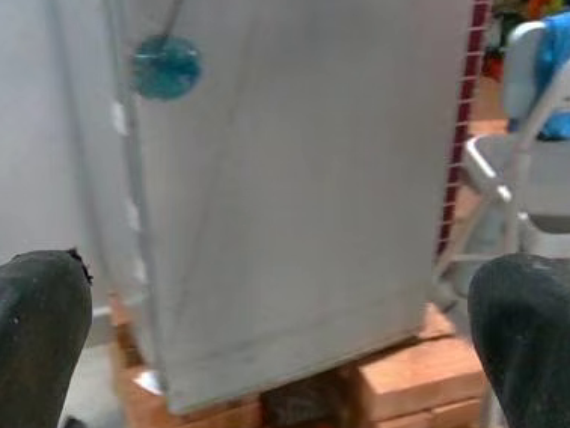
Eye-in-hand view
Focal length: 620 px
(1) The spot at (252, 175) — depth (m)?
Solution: 0.726 meters
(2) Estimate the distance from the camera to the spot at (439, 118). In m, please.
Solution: 0.838 meters
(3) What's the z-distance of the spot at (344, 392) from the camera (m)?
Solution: 1.029 meters
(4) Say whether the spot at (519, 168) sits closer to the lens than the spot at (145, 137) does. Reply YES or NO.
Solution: NO
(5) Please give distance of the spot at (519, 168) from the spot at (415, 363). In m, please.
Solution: 0.342 meters
